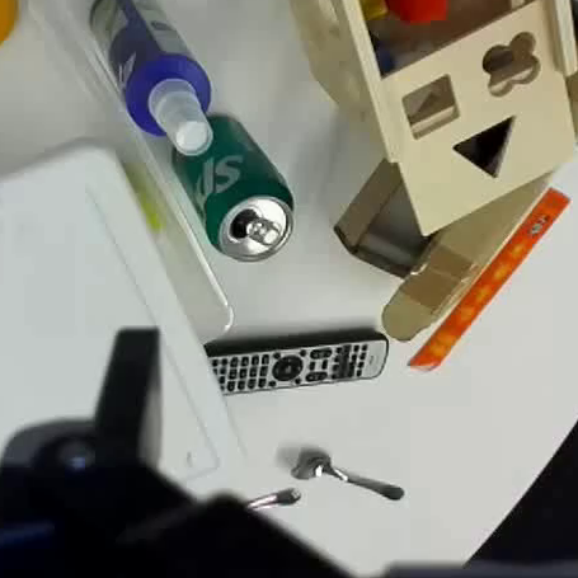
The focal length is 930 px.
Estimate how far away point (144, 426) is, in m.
0.128
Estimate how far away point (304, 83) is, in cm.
72.2
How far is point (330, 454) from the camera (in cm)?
97.4
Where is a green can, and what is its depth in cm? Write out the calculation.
Location: (230, 175)
Endpoints: (197, 210), (274, 167)
Span in the image = sqrt((274 - 197)**2 + (210 - 167)**2) = 88 px
Real span ~ 6.1 cm
Depth = focal length * real span / span in the image = 930 * 6.1 / 88 = 64.5 cm
